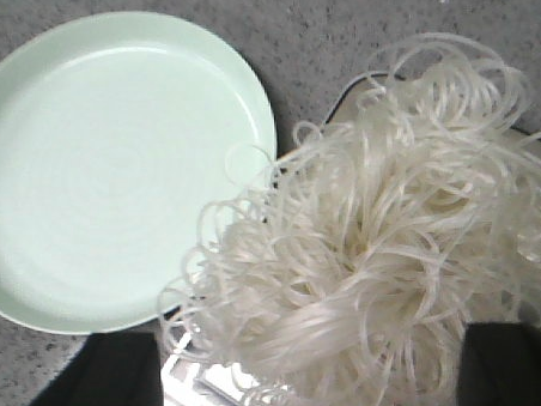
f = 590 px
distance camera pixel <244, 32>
~14 in
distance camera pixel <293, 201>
~9 in
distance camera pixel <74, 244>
~13 in
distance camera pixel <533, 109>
~13 in
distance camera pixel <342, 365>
~8 in
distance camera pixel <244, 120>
~13 in
